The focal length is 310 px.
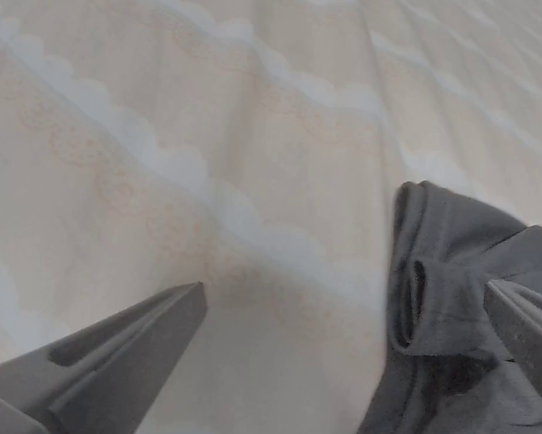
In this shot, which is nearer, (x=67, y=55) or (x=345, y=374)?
(x=345, y=374)

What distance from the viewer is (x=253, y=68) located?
5.58 inches

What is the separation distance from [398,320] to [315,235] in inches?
1.77

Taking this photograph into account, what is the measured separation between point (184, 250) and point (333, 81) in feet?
0.360

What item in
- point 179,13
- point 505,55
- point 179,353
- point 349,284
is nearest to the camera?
point 179,353

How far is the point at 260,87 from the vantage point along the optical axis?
0.457ft

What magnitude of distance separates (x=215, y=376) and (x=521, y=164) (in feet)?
0.666

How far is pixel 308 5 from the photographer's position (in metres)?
0.168

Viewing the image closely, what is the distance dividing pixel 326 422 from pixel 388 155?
0.372ft

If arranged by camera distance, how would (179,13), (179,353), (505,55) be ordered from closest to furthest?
(179,353) < (179,13) < (505,55)

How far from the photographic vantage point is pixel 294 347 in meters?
0.106

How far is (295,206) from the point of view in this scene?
12.3 cm

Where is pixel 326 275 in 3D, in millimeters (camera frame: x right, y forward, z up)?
(20, 115, -22)

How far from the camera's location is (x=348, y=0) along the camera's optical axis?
0.170 meters

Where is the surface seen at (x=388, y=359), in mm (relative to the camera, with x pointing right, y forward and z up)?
(40, 105, -54)

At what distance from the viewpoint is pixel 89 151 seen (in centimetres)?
11.4

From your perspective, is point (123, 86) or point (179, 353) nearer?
point (179, 353)

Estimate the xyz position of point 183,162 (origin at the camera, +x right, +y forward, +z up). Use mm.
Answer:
(-35, 120, 20)

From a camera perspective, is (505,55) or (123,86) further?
(505,55)

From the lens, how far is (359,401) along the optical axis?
3.96 inches

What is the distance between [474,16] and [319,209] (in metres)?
0.280

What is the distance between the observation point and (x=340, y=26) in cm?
16.2

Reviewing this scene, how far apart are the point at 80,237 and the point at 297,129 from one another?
0.318 ft
